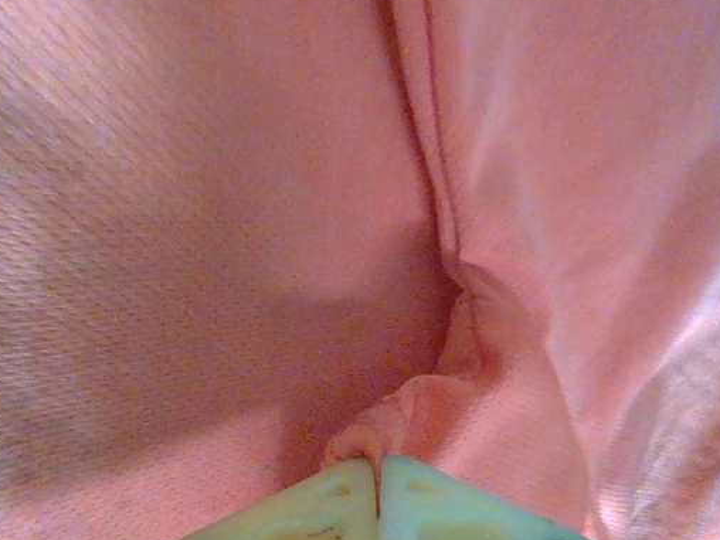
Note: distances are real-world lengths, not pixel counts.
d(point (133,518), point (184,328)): 0.04 m
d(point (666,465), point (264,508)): 0.18 m
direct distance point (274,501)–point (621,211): 0.12 m
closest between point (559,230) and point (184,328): point (184,328)
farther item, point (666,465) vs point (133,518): point (666,465)
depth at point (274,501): 0.08 m
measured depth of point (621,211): 0.15 m
